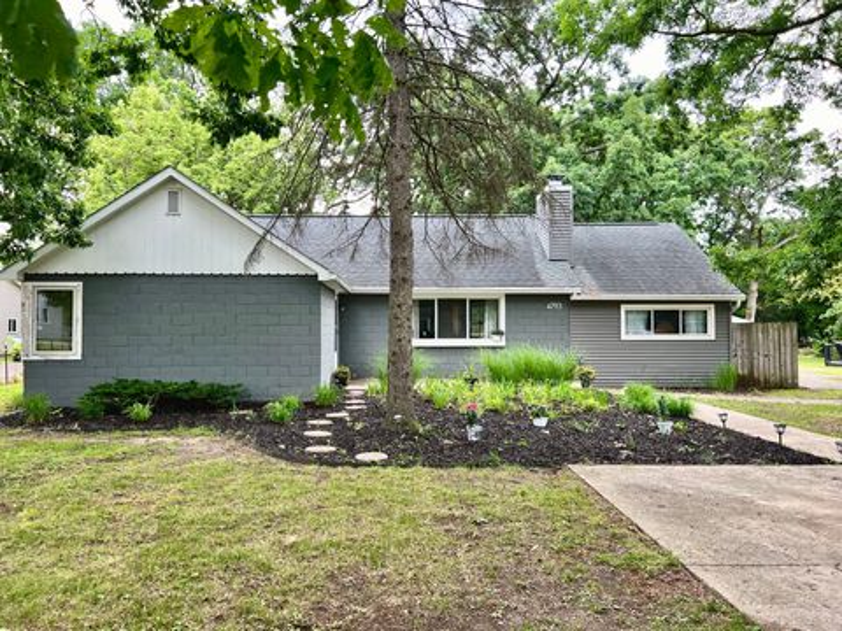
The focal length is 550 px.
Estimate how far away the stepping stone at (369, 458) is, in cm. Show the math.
Edge pixels: (354, 457), (388, 457)
Real size ≈ 37.2 cm
Size in pixels = 388 − 354 = 34 px
Distance from the camera = focal length × real size / size in pixels = 550 × 37.2 / 34 = 601.8 cm
